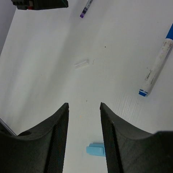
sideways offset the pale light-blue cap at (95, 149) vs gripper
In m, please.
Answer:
0.021 metres to the right
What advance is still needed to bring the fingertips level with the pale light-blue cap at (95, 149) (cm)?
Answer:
0.9 centimetres
